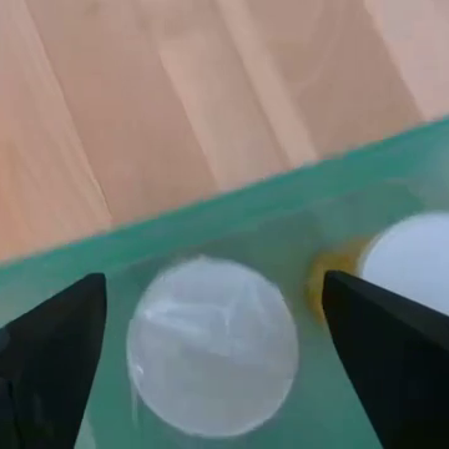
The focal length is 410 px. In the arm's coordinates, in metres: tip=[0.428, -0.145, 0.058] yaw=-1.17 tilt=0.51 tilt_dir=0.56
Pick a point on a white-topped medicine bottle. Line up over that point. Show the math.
White-topped medicine bottle: at (212, 349)
Going straight down, the gripper lands at: (221, 294)
Gap right in the image ≈ -0.001 m
Gap up in the image ≈ -0.014 m
Image right, in the arm's axes = (cos(yaw), sin(yaw)) = (cos(-1.17), sin(-1.17)) = (0.390, -0.921)
Image up, in the arm's axes = (-sin(yaw), cos(yaw)) = (0.921, 0.390)
Move = gap right × image right + gap up × image up = -0.001 × (0.390, -0.921) + (-0.014) × (0.921, 0.390) = (-0.013, -0.005) m
New position = tip + move = (0.428, -0.145) + (-0.013, -0.005) = (0.415, -0.150) m
Distance to move = √((-0.013)² + (-0.005)²) = 0.014 m
Already lined up (within 0.02 m)? 0.014 < 0.02, so yes
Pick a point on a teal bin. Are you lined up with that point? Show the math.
Teal bin: at (157, 227)
Going straight down, the gripper lands at: (221, 294)
Gap right in the image ≈ -0.026 m
Gap up in the image ≈ 0.026 m
Image right, in the arm's axes = (cos(yaw), sin(yaw)) = (cos(-1.17), sin(-1.17)) = (0.390, -0.921)
Image up, in the arm's axes = (-sin(yaw), cos(yaw)) = (0.921, 0.390)
Move = gap right × image right + gap up × image up = -0.026 × (0.390, -0.921) + 0.026 × (0.921, 0.390) = (0.014, 0.034) m
New position = tip + move = (0.428, -0.145) + (0.014, 0.034) = (0.442, -0.111) m
Distance to move = √(0.014² + 0.034²) = 0.037 m
Lined up (within 0.02 m)? 0.037 ≥ 0.02, so no
